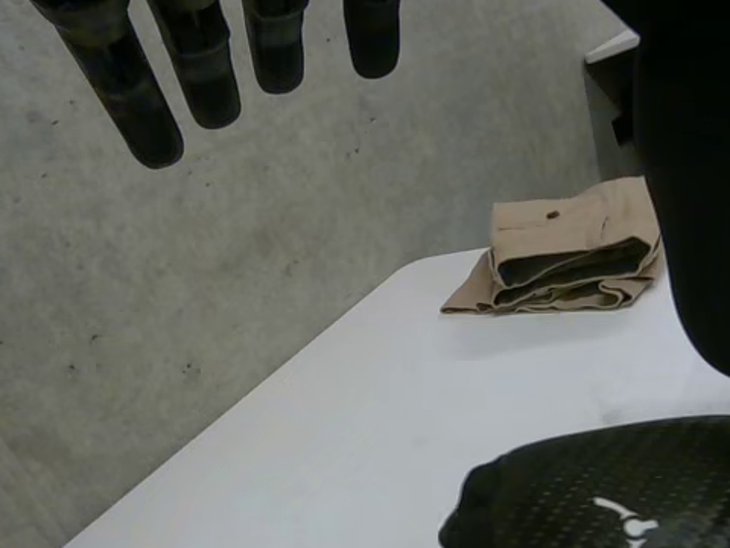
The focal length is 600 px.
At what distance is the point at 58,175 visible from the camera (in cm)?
66.6

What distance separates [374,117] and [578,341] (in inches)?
24.17

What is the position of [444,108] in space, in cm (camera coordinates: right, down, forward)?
(15.7, -32.3, 117.4)

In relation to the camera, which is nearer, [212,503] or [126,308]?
[212,503]

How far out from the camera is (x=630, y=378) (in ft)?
1.510

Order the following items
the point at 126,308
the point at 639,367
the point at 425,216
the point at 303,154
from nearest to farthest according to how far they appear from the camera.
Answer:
the point at 639,367, the point at 126,308, the point at 303,154, the point at 425,216

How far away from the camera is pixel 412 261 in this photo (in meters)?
1.057

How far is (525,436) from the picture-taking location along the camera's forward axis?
1.476 ft

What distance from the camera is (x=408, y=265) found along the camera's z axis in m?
1.027

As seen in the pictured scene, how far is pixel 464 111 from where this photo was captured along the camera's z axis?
1219 mm

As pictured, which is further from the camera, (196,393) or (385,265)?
(385,265)

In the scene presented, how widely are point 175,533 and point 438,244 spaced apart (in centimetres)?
71.6

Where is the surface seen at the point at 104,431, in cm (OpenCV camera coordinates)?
(-28.8, 17.5, 66.6)

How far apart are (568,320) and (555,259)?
6.3cm

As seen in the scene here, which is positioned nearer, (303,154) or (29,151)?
(29,151)

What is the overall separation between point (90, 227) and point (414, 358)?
15.42 inches

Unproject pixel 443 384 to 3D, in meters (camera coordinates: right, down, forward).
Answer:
(0.077, 0.108, 0.579)

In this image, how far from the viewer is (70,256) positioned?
664 mm

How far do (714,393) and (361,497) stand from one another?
272 millimetres

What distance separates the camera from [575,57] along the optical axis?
63.95 inches

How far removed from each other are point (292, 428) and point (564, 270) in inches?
13.07

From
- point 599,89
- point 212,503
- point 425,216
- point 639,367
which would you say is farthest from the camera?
point 599,89

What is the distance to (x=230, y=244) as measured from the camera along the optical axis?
80.6 centimetres
